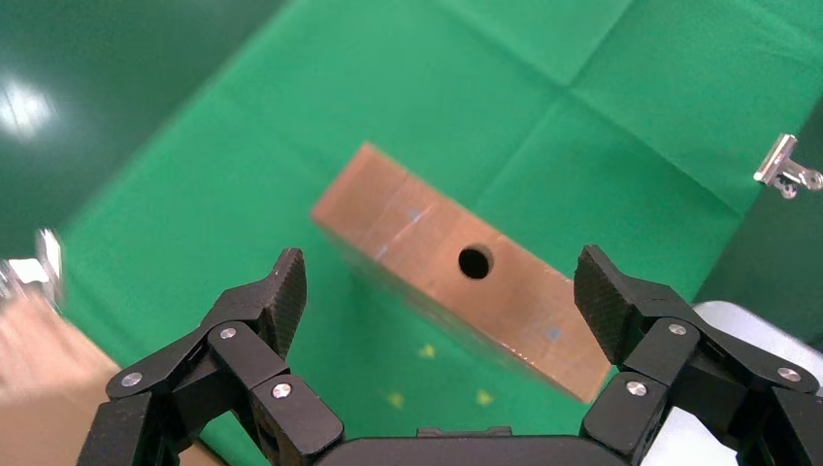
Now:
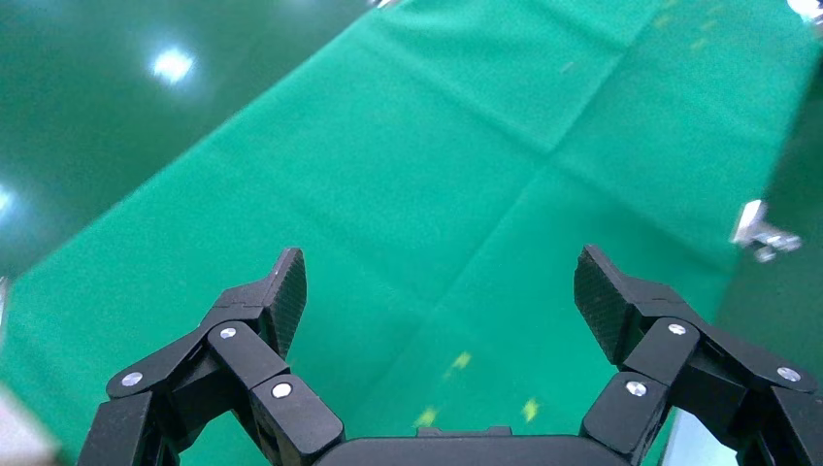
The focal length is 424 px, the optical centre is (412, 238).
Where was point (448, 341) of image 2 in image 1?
hidden
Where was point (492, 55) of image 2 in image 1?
out of view
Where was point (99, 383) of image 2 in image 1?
[149, 320]
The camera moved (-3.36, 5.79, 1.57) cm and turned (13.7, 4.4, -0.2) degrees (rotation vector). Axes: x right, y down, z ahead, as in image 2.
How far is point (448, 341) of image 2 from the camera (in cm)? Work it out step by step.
Match in image 1: hidden, so can't triangulate
Depth by eye ≈ 46.5 cm
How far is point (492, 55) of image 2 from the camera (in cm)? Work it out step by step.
Match in image 1: out of view, so can't triangulate
Depth by eye ≈ 63.8 cm
